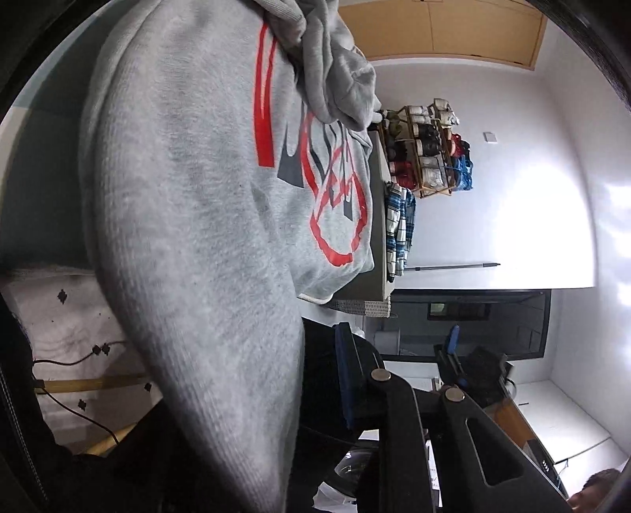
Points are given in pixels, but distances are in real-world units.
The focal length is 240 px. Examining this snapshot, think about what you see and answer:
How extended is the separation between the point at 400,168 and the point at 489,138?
0.87 metres

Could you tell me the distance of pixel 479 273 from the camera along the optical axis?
1.37m

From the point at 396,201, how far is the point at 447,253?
3.748ft

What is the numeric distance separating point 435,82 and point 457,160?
95.0 cm

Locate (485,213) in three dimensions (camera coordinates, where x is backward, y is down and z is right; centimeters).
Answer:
(-133.2, -38.1, 118.2)

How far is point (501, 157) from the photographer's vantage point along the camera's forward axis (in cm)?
123.9

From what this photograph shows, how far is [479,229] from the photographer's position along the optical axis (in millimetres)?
1358

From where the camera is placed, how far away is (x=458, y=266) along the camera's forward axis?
143.0 cm

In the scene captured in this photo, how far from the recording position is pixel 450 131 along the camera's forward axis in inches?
46.98

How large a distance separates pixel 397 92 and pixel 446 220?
1.18m

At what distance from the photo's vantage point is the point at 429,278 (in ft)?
4.98

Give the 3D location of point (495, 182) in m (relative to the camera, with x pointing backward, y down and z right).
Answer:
(-1.280, -0.609, 1.295)

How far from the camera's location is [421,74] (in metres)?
1.45

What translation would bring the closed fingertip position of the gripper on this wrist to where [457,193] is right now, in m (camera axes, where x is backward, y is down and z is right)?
(-1.275, -0.554, 0.996)

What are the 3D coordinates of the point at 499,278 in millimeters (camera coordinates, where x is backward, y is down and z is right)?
(-1310, 71, 1285)

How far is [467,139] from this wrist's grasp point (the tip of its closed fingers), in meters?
1.94

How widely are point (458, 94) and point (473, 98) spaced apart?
0.427 feet

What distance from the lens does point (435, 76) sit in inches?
55.15

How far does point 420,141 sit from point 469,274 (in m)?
0.93

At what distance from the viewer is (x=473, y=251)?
4.533ft
